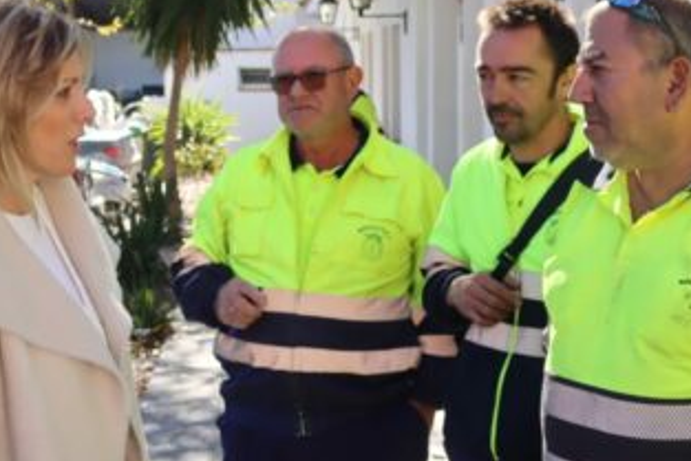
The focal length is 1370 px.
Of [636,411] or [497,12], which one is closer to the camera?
[636,411]

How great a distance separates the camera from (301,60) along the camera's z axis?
365 centimetres

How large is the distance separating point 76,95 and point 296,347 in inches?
50.6

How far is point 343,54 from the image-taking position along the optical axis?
367 cm

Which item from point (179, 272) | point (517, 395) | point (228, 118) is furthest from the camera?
point (228, 118)

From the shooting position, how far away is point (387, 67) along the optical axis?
68.0ft

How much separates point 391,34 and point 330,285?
1651 cm

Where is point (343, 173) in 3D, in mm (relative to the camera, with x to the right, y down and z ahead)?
(-3, -153, 3704)

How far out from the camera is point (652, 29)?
7.92 ft

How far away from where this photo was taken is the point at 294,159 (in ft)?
12.5

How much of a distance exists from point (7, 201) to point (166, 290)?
31.2ft

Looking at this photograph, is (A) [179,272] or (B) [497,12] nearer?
(B) [497,12]

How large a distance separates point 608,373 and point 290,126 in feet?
5.06

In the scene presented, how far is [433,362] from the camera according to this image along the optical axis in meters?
3.67

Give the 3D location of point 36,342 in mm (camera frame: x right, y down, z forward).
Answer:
(-504, 187, 2345)

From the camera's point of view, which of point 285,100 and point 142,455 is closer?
point 142,455

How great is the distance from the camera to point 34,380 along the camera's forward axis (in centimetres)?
236

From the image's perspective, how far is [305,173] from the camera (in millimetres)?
3734

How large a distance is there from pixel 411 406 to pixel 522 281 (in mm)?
716

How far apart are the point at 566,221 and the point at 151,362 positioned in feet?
24.2

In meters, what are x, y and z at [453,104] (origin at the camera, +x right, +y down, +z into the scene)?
(1.07, -1.24, 13.52)

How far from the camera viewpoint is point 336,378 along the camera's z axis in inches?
143

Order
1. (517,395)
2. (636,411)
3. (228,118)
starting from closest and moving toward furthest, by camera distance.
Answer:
(636,411)
(517,395)
(228,118)
